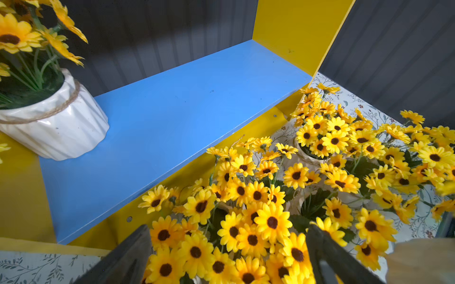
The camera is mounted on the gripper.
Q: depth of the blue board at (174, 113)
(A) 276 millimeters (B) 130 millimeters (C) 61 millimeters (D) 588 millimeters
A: A
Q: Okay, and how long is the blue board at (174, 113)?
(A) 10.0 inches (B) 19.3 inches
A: B
